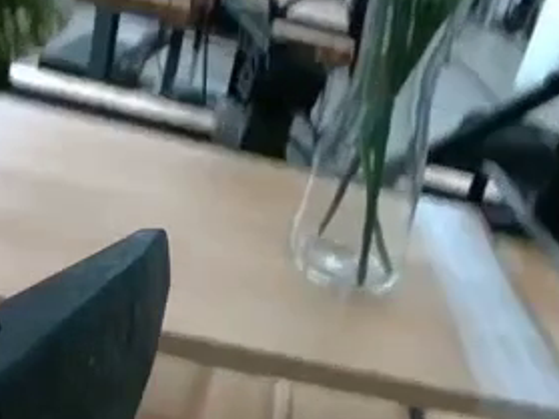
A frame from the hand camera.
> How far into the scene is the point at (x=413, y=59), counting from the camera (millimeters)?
274
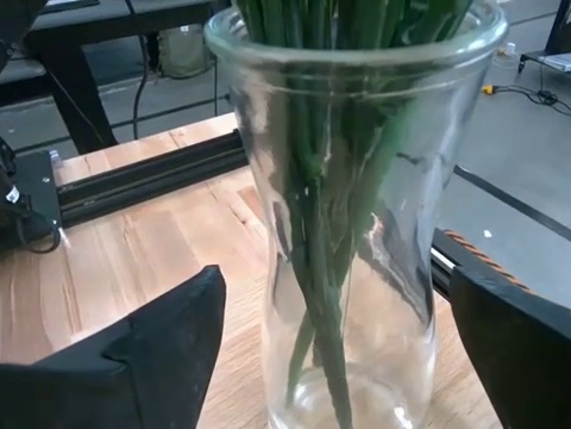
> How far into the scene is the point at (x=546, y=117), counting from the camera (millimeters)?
2359
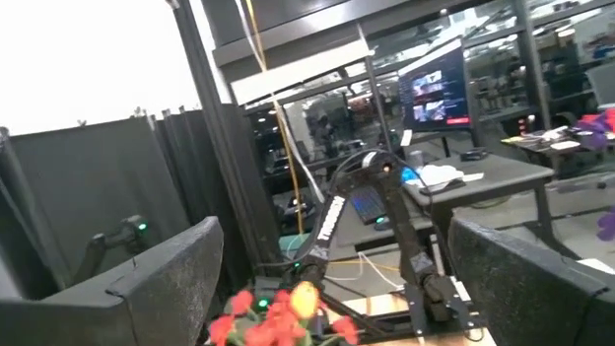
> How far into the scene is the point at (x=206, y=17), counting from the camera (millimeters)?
3417
